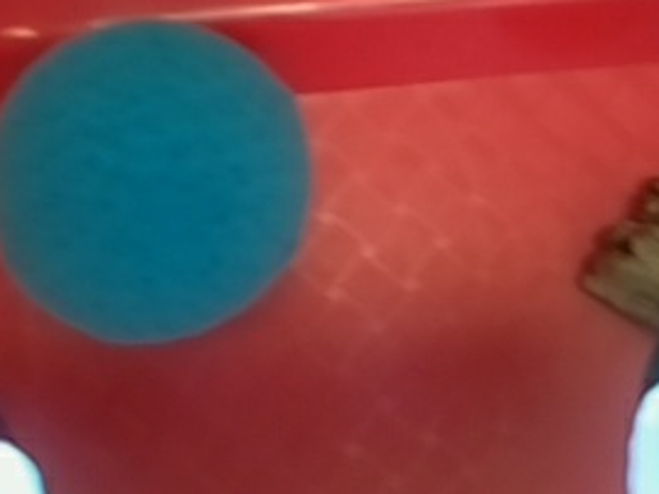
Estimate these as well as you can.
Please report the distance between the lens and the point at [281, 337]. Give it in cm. 12.5 cm
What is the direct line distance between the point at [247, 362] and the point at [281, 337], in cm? 0.6 cm
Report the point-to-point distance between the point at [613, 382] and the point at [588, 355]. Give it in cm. 0.6 cm
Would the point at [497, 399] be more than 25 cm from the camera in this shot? no
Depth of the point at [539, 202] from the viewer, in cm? 12.9 cm
